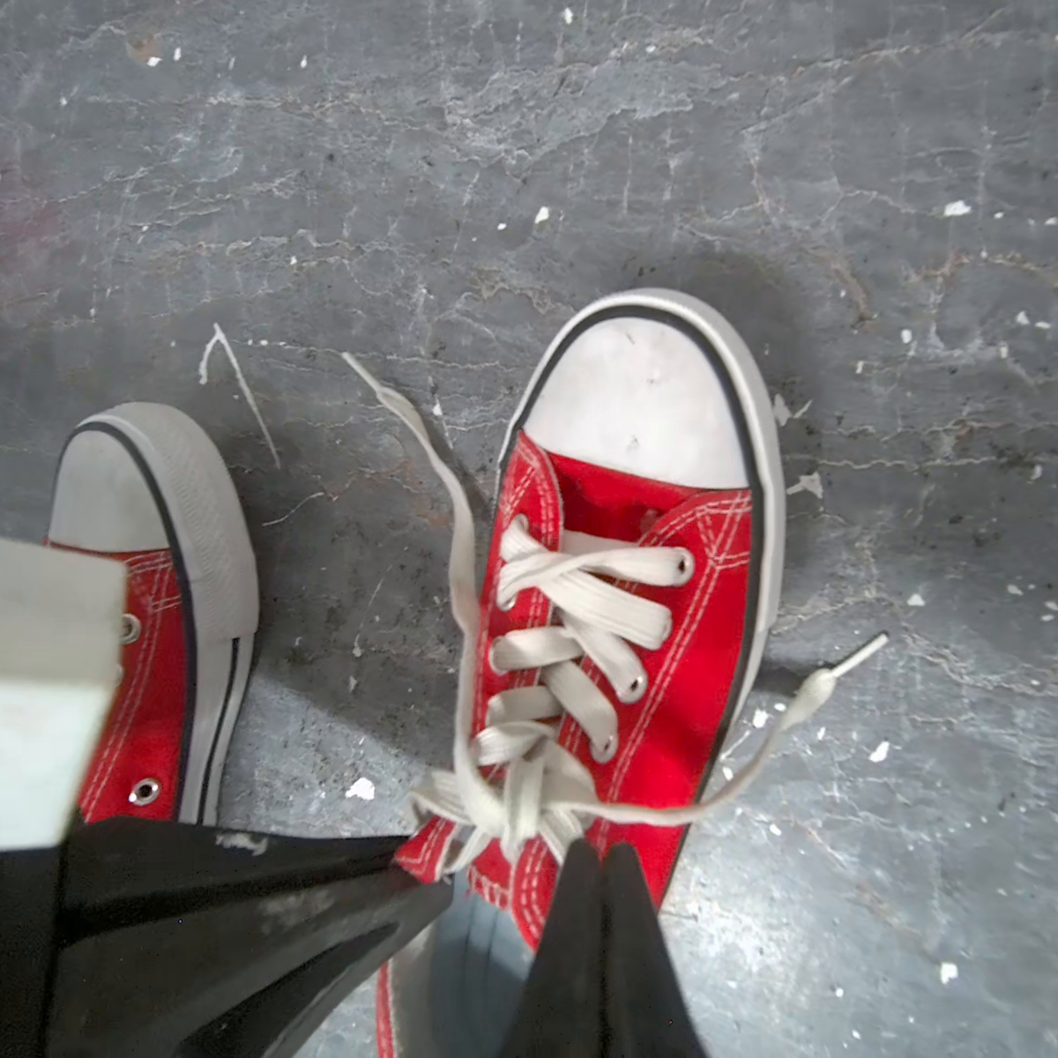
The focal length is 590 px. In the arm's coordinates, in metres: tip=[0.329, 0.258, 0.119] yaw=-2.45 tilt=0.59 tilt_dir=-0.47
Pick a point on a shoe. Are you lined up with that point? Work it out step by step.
Shoe: at (145, 509)
Where the gripper would land: (666, 777)
Offset right in the image ≈ -0.191 m
Offset up in the image ≈ 0.064 m
Image right, in the arm's axes = (cos(yaw), sin(yaw)) = (cos(-2.45), sin(-2.45)) = (-0.770, -0.638)
Image up, in the arm's axes = (-sin(yaw), cos(yaw)) = (0.638, -0.770)
Move = offset right * image right + offset up * image up = -0.191 * (-0.770, -0.638) + 0.064 * (0.638, -0.770) = (0.188, 0.073) m
Goal = tip + move = (0.329, 0.258) + (0.188, 0.073) = (0.517, 0.331) m
Length of the move = sqrt(0.188^2 + 0.073^2) = 0.202 m
Lined up (within 0.02 m)? 0.202 >= 0.02, so no
